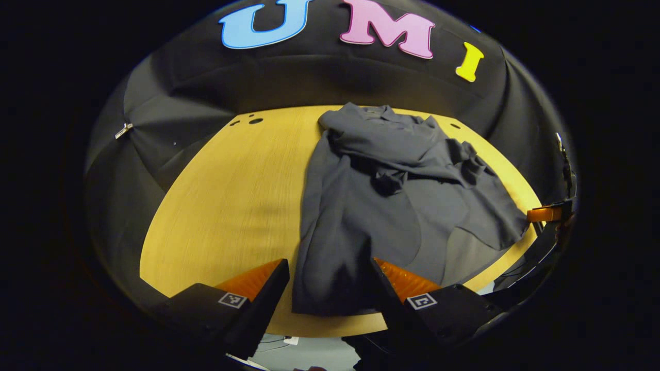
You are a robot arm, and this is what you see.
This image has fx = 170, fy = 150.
What distance separates pixel (408, 85) from the camera? Round it. From where the picture was taken, pixel (408, 85) is about 0.50 m away.
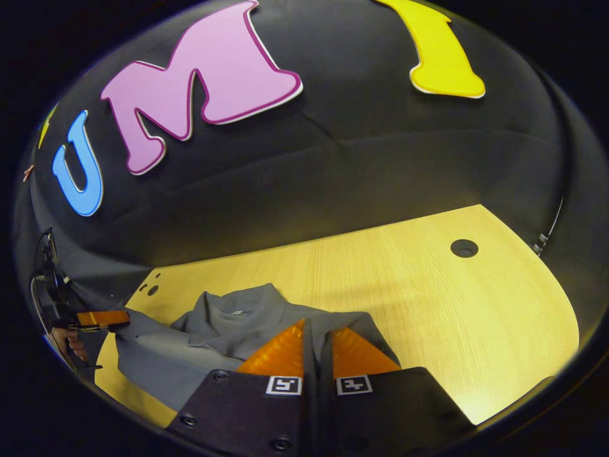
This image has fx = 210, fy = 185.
What distance separates pixel (211, 248) from the camera? Round it. From where the picture was taken, pixel (211, 248) is about 0.51 m away.
